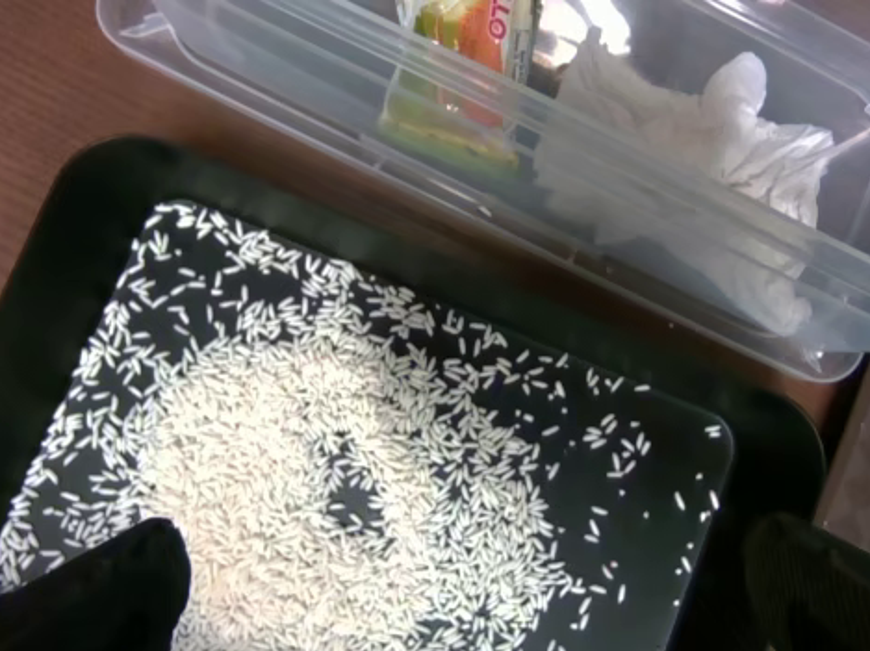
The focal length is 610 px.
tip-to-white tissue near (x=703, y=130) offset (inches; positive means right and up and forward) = [3.4, 1.7, 5.9]
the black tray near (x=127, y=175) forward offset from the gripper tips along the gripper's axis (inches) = 5.5
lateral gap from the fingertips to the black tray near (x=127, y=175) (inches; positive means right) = -4.6
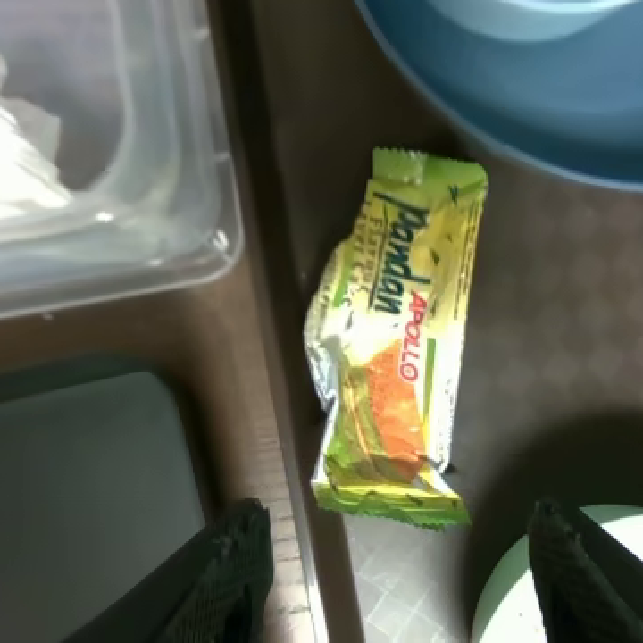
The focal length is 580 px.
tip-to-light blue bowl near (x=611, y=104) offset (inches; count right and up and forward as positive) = [3.3, 2.0, 6.4]
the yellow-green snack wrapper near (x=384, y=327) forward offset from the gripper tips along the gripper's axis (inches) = 4.7
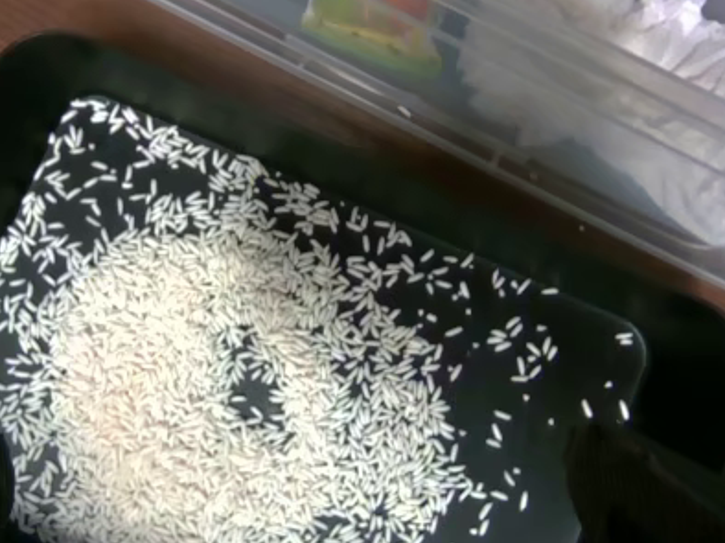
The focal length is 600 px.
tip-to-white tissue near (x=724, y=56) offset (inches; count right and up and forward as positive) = [5.9, 1.6, 5.4]
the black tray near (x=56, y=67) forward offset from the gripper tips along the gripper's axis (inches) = 5.9
